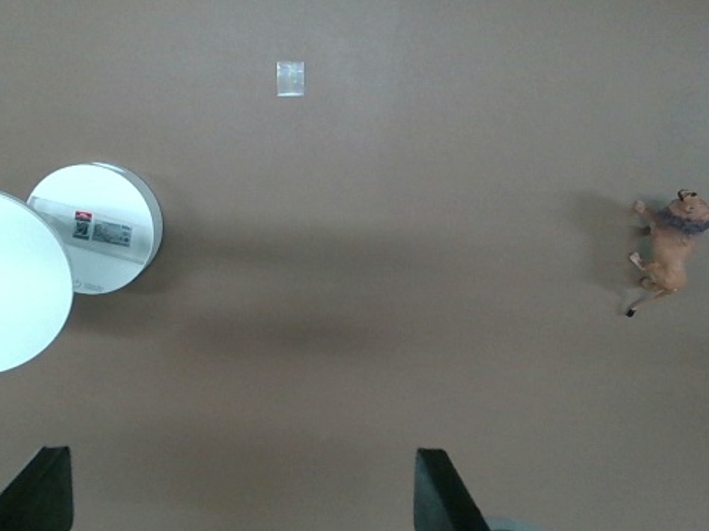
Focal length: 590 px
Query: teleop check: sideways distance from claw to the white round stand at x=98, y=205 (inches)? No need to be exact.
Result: 6 in to the left
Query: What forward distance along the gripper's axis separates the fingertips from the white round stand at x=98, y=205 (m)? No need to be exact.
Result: 0.36 m
